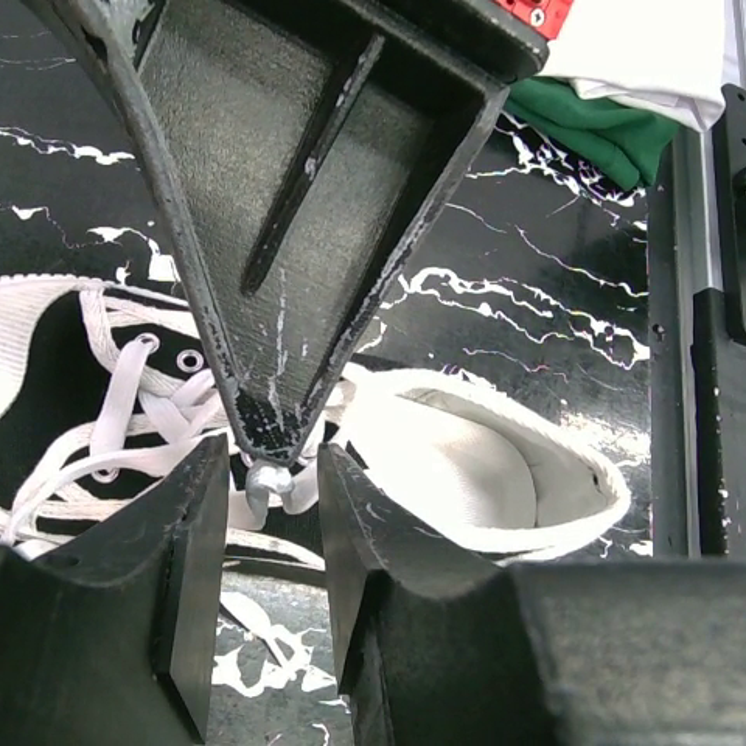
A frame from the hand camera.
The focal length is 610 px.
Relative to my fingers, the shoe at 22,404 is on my left.
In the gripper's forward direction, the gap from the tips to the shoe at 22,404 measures 3.4cm.
